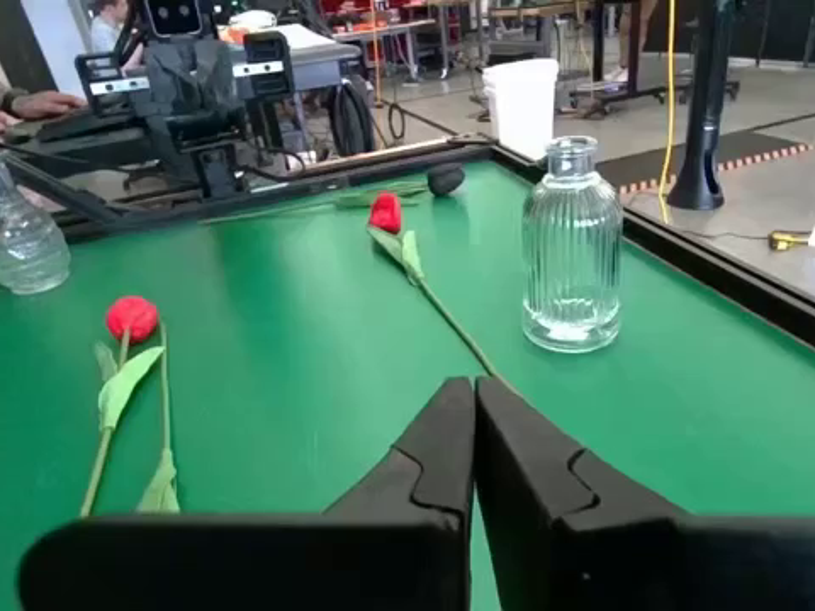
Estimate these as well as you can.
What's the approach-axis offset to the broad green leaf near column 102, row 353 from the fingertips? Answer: Estimated 28.1 centimetres.
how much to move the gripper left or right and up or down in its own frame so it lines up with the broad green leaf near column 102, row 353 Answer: It's 25.5 centimetres left and 12.3 centimetres down in the gripper's frame.
